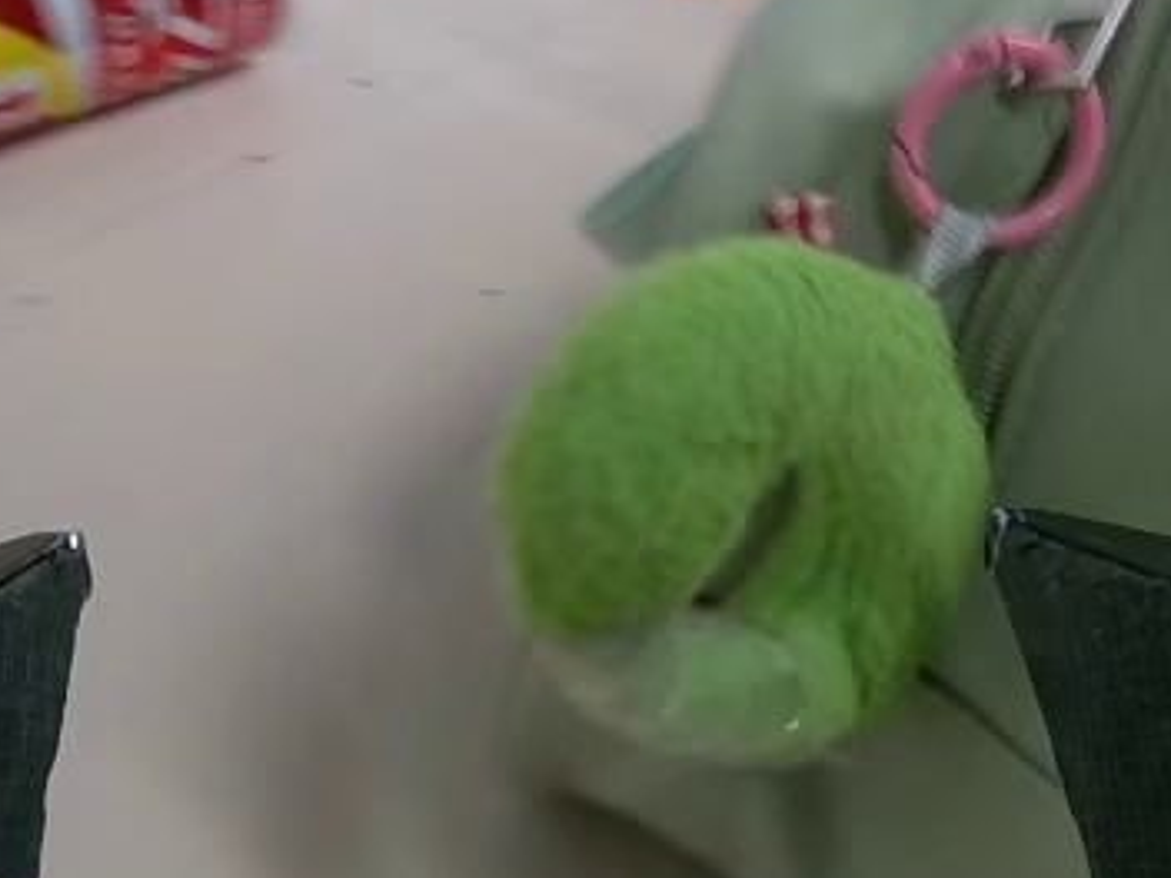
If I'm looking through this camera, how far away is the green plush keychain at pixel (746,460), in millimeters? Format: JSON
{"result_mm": 131}
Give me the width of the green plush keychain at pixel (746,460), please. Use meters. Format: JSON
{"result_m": 0.051}
